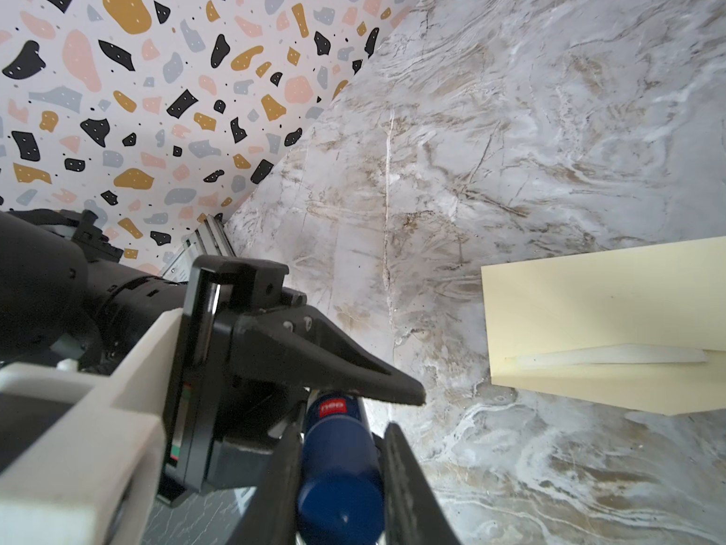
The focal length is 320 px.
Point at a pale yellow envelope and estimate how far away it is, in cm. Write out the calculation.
Position in the image: (673, 299)
Endpoints: (638, 248), (654, 411)
Apparent size = sqrt((654 - 638)^2 + (411 - 248)^2) = 164 px
Real size: about 13.1 cm
Distance from the camera = focal length * real size / apparent size = 320 * 13.1 / 164 = 25.6 cm
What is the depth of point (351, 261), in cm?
45.2
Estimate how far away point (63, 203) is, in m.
0.556
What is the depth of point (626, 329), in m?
0.273
